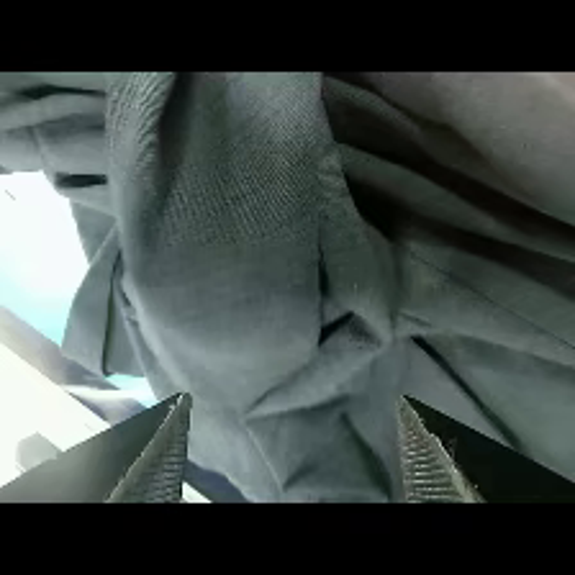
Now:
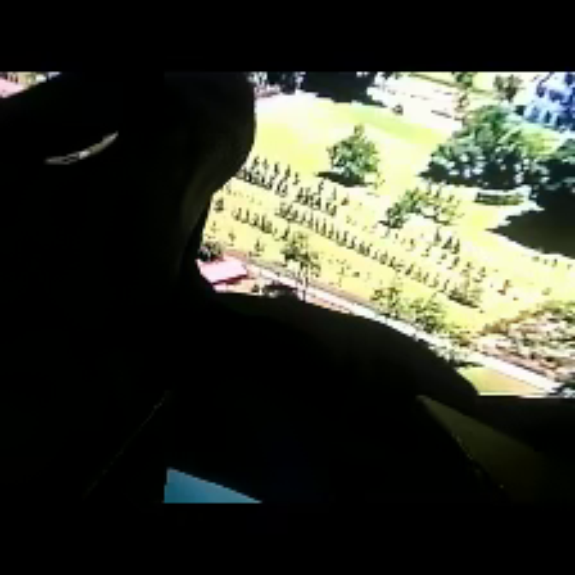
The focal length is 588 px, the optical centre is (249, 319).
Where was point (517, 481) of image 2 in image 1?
on the gripper
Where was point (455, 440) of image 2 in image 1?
on the gripper
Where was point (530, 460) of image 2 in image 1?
on the gripper
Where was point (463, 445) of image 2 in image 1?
on the gripper
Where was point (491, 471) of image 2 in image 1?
on the gripper
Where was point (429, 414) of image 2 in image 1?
on the gripper
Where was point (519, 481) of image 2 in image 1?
on the gripper
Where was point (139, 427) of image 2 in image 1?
on the gripper
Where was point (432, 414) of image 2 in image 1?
on the gripper
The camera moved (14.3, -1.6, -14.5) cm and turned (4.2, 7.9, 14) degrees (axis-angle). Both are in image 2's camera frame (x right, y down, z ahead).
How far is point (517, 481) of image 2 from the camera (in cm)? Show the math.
Match in image 1: it moves with the camera, so can't triangulate
Estimated depth ≈ 11.2 cm
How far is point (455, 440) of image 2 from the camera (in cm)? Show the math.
Match in image 1: it moves with the camera, so can't triangulate
Estimated depth ≈ 13.6 cm
